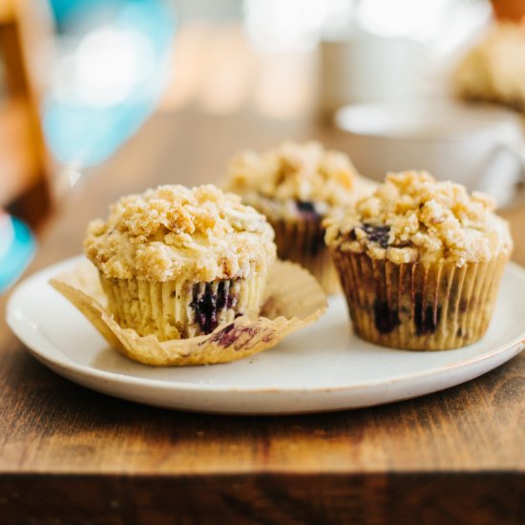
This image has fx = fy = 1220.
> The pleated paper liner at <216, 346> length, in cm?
Around 10 cm long.
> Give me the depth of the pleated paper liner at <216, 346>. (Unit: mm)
It's 451 mm away.
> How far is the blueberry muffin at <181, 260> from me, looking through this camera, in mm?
454 mm from the camera.
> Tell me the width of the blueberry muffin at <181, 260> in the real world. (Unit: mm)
The blueberry muffin at <181, 260>: about 70 mm.
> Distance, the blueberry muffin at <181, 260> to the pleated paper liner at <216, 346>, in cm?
roughly 3 cm
